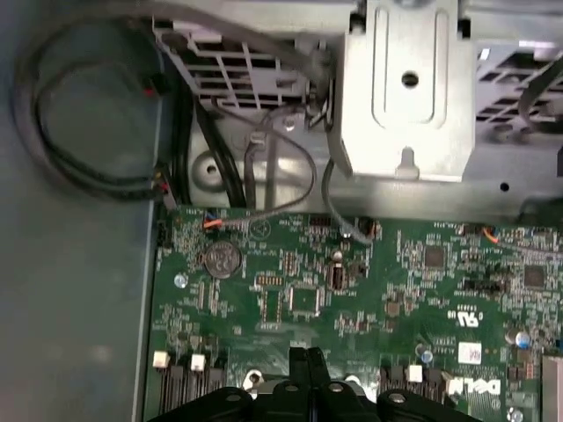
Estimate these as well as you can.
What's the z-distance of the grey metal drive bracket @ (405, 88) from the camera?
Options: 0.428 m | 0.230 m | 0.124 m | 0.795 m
0.124 m
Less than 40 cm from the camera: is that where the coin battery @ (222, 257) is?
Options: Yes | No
Yes
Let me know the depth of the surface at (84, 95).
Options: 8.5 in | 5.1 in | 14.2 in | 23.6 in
5.1 in
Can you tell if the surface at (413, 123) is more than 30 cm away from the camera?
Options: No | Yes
No
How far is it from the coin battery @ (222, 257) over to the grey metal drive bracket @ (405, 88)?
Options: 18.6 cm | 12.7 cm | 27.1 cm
12.7 cm
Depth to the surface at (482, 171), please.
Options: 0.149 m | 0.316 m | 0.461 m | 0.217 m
0.217 m
